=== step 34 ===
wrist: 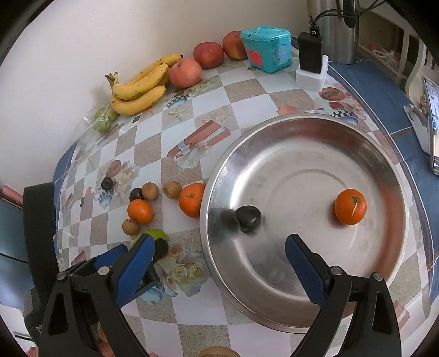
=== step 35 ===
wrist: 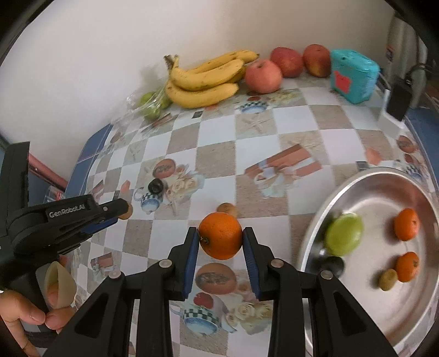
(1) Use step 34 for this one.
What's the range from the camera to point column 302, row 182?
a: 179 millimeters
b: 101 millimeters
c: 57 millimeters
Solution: a
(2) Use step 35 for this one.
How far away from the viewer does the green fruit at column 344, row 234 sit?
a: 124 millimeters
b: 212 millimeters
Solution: a
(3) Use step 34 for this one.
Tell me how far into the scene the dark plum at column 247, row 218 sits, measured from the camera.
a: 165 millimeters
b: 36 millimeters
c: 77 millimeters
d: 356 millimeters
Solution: a
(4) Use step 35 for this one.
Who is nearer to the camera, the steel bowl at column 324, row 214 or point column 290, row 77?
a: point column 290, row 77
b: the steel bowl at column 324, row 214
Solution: b
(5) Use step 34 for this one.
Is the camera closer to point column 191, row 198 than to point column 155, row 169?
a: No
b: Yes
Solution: b
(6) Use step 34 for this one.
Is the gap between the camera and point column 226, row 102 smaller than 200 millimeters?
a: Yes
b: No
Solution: b
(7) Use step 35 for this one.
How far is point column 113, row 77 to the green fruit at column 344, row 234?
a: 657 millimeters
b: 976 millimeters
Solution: a
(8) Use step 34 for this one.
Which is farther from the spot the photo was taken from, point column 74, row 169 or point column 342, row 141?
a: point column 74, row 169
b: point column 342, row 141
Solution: a
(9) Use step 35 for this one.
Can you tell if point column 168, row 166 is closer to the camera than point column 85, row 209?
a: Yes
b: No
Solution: b
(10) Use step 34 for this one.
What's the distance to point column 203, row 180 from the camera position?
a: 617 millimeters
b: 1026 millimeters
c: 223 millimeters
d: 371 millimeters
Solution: c
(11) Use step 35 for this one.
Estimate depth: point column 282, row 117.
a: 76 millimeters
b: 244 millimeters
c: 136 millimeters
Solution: b
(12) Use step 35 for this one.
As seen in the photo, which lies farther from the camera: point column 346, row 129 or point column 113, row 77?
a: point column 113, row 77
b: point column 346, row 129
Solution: a
